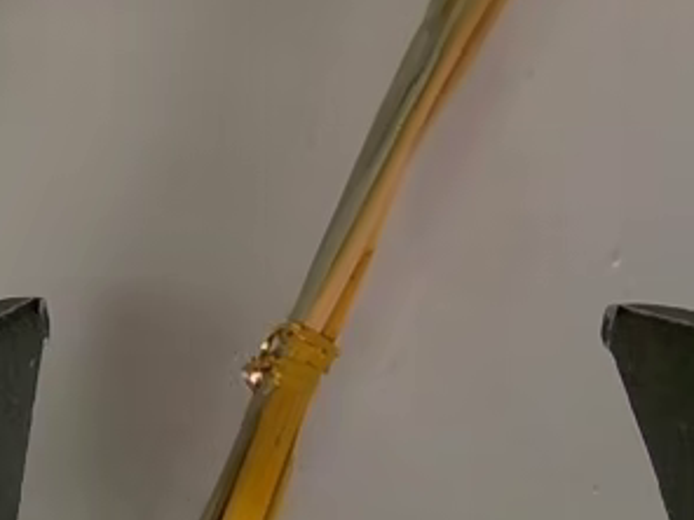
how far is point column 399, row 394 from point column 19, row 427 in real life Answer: approximately 54 mm
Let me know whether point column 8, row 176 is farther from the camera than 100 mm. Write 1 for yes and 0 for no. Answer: 1
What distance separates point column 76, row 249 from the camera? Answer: approximately 130 mm
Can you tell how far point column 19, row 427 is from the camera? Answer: approximately 92 mm
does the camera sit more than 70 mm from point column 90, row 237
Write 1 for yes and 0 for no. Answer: 1
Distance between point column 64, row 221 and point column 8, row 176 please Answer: approximately 11 mm
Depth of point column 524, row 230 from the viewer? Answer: approximately 140 mm
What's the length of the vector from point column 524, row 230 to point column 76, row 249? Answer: approximately 66 mm
